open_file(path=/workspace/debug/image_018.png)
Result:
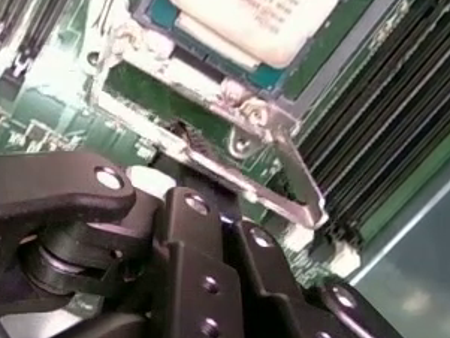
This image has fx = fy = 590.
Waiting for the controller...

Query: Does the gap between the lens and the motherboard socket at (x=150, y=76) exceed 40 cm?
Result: no
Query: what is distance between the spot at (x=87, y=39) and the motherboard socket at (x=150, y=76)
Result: 2.3 cm
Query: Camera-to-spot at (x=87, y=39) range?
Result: 18.1 cm
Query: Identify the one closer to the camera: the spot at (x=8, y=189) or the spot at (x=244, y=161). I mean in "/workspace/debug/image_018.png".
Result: the spot at (x=8, y=189)
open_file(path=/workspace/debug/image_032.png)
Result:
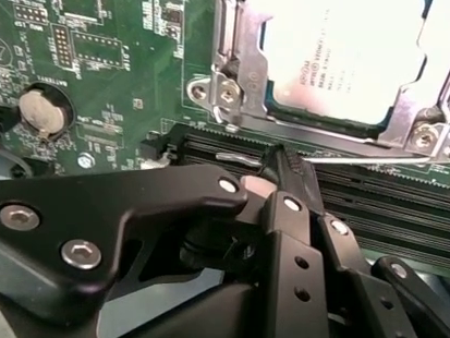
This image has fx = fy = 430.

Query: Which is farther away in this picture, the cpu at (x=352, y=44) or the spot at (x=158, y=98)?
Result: the spot at (x=158, y=98)
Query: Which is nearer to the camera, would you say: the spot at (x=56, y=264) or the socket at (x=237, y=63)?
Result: the spot at (x=56, y=264)
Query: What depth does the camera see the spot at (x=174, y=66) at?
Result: 16.4 cm
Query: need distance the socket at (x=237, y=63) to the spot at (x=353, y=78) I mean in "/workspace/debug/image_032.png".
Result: 3.9 cm
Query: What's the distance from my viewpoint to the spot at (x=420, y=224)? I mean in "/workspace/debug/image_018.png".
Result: 21.4 cm
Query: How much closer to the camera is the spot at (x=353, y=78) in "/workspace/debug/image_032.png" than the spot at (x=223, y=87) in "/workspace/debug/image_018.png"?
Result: 5.1 cm
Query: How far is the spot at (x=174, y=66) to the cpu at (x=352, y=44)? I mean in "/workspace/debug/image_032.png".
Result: 6.5 cm
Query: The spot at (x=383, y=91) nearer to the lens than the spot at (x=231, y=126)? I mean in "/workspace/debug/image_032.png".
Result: yes
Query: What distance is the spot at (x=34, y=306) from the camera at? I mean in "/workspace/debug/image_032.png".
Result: 7.1 cm
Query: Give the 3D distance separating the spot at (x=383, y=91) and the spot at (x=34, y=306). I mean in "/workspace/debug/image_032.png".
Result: 11.6 cm
